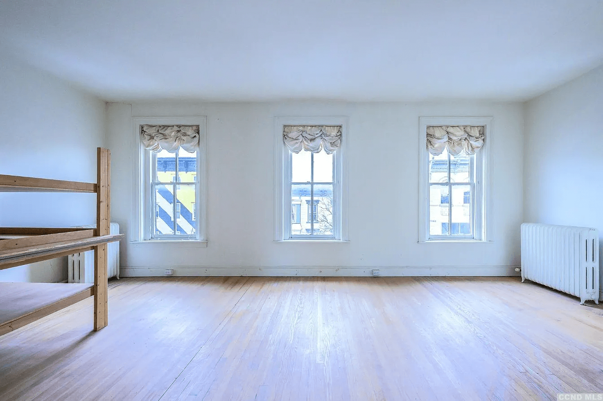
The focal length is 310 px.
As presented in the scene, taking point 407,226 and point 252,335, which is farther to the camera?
point 407,226

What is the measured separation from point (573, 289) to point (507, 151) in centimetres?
224

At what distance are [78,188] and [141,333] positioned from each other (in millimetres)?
1406

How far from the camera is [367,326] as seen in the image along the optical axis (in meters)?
3.03

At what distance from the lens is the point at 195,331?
2906 mm

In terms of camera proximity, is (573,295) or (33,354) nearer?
(33,354)

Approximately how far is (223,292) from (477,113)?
4.80 m

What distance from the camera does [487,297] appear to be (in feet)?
13.0

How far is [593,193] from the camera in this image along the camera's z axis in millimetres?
3869

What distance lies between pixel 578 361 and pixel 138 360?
3.32m

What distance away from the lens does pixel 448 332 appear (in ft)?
9.50

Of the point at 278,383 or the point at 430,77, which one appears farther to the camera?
the point at 430,77

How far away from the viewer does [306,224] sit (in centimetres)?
523

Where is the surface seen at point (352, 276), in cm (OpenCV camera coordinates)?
(83, 124, 506)

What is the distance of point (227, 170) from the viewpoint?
5078 millimetres

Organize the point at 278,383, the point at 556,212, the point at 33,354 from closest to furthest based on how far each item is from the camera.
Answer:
1. the point at 278,383
2. the point at 33,354
3. the point at 556,212

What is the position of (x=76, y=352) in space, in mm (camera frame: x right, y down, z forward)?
(-1782, 1208, 2473)

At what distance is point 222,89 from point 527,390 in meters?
4.56

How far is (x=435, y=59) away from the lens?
3.53 m

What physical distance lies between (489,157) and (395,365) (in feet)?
13.5

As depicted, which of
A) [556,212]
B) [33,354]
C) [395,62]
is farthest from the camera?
[556,212]

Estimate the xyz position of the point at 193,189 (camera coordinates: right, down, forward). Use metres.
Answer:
(-1.80, -0.19, 5.20)

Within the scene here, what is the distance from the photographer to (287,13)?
265cm
